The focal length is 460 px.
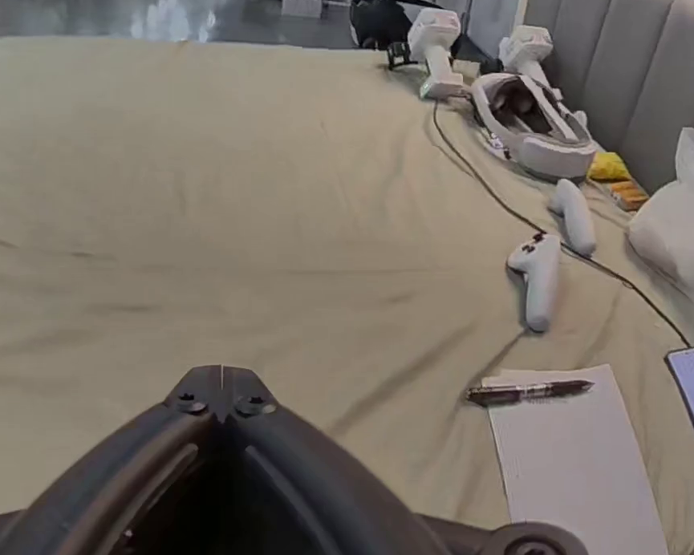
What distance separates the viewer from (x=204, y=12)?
2.893m

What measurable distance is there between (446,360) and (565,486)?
15.8cm

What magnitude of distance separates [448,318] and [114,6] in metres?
3.716

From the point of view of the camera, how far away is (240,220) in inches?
19.37

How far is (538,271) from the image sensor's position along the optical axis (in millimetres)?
492

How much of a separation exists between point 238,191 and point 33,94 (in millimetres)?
466

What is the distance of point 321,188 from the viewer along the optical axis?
0.571 m

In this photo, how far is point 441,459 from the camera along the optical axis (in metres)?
0.345

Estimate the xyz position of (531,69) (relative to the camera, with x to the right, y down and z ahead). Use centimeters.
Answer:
(43.4, -42.6, 90.5)

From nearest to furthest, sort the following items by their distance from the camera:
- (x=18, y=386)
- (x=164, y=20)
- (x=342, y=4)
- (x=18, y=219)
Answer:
(x=18, y=386) → (x=18, y=219) → (x=164, y=20) → (x=342, y=4)

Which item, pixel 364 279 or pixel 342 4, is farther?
pixel 342 4

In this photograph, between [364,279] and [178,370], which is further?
[364,279]

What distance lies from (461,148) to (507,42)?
1.396 feet

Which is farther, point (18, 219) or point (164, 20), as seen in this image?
point (164, 20)

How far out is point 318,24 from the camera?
2999 mm

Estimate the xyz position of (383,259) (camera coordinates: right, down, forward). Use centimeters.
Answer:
(4.0, -1.9, 49.8)

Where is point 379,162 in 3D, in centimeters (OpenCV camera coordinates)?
(5.0, -16.3, 65.0)

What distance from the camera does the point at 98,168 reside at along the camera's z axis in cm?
50.1

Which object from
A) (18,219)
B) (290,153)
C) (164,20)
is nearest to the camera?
(18,219)

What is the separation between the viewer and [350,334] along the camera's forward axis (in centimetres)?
41.5

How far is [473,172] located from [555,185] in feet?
0.495

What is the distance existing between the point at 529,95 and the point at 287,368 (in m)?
0.709

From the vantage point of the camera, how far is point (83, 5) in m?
2.810
